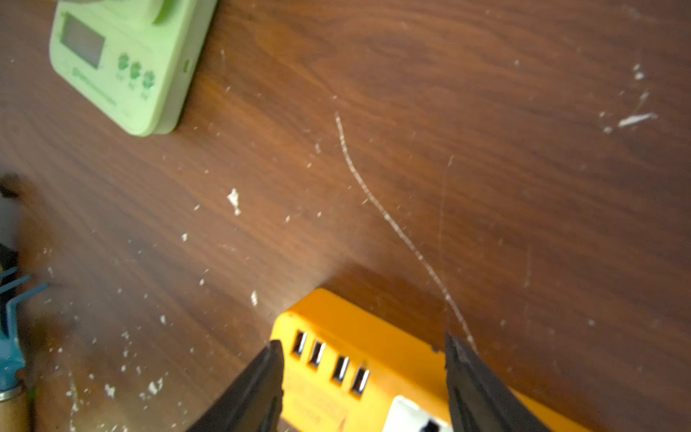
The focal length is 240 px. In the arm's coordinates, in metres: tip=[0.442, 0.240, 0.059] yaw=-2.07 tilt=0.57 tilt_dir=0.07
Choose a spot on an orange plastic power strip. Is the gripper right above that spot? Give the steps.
Orange plastic power strip: at (377, 333)
Where the gripper would land: (367, 342)
Offset right in the image ≈ 0.001 m
Offset up in the image ≈ 0.000 m
Image right, in the arm's axes = (cos(yaw), sin(yaw)) = (cos(-2.07), sin(-2.07)) = (-0.479, -0.878)
Image up, in the arm's axes = (-sin(yaw), cos(yaw)) = (0.878, -0.479)
Move = offset right × image right + offset up × image up = 0.001 × (-0.479, -0.878) + 0.000 × (0.878, -0.479) = (0.000, -0.001) m
New position = tip + move = (0.442, 0.240) + (0.000, -0.001) = (0.442, 0.239) m
Distance to move = √(0.000² + (-0.001)²) = 0.001 m
Lined up (within 0.02 m)? 0.001 < 0.02, so yes
